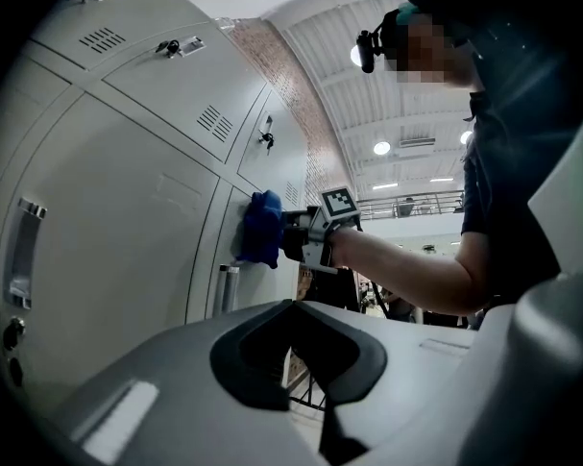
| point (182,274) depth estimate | 0.168 m. |
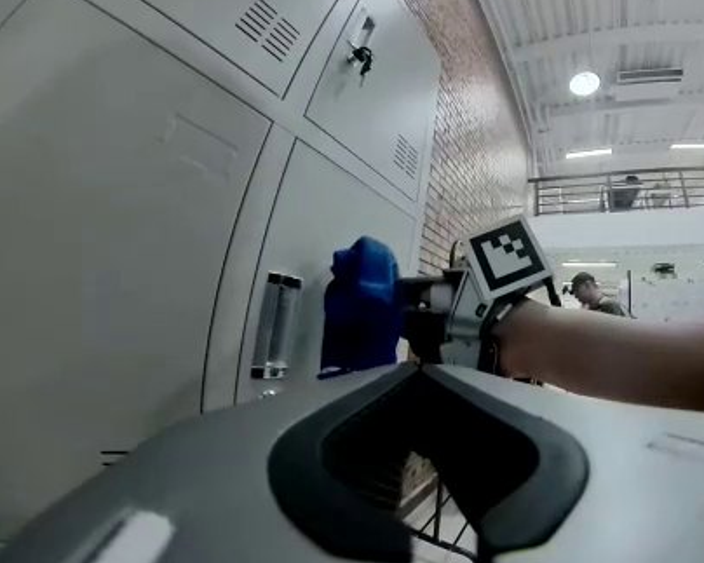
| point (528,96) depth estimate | 3.316 m. |
